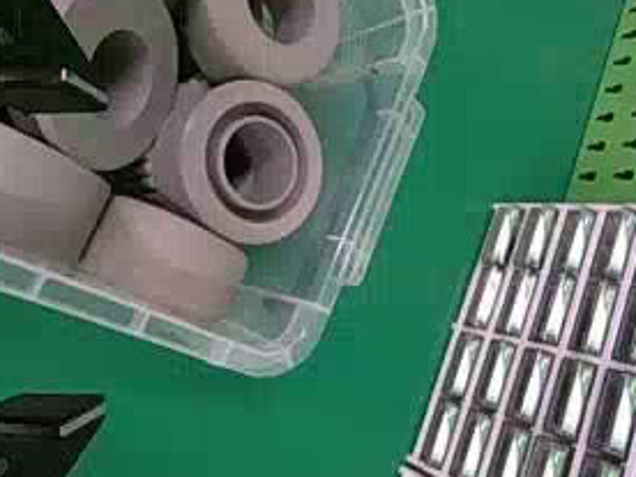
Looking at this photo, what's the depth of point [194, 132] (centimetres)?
Approximately 28.0 cm
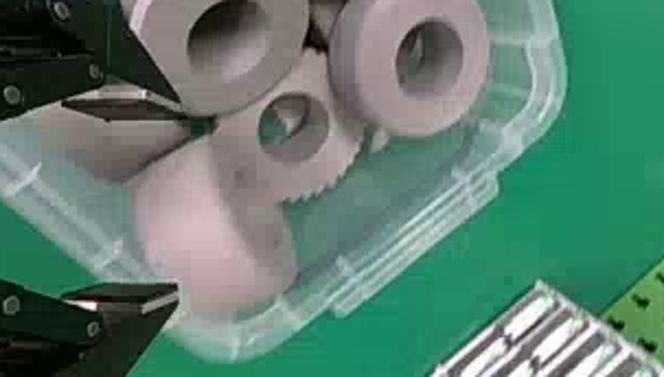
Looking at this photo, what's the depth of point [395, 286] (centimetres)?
Approximately 48.7 cm
